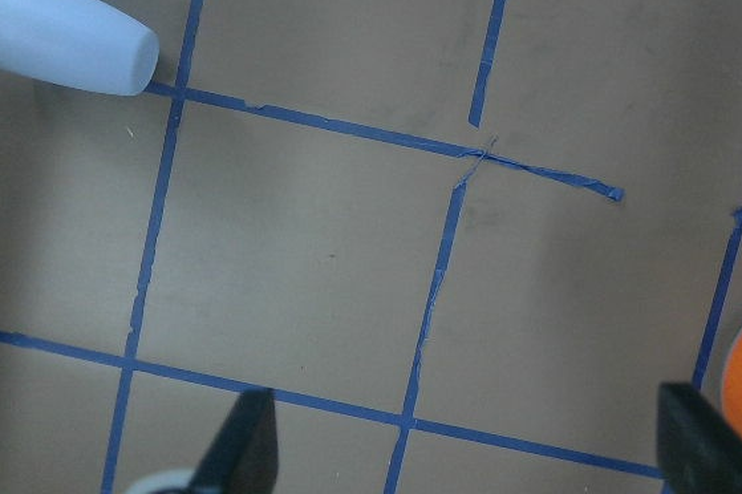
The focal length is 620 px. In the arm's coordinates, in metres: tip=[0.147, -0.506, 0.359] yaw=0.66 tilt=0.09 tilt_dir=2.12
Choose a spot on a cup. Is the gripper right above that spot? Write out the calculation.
Cup: pixel (72, 35)
Going straight down, the gripper lands at: (431, 239)
Offset right in the picture ≈ -0.255 m
Offset up in the picture ≈ 0.161 m
Picture right, in the arm's axes = (cos(yaw), sin(yaw)) = (cos(0.66), sin(0.66)) = (0.790, 0.613)
Picture up, in the arm's axes = (-sin(yaw), cos(yaw)) = (-0.613, 0.790)
Move = offset right × picture right + offset up × picture up = -0.255 × (0.790, 0.613) + 0.161 × (-0.613, 0.790) = (-0.300, -0.029) m
Target = tip + move = (0.147, -0.506) + (-0.300, -0.029) = (-0.153, -0.535) m
Length of the move = √((-0.300)² + (-0.029)²) = 0.301 m
Lined up (within 0.02 m)? 0.301 ≥ 0.02, so no
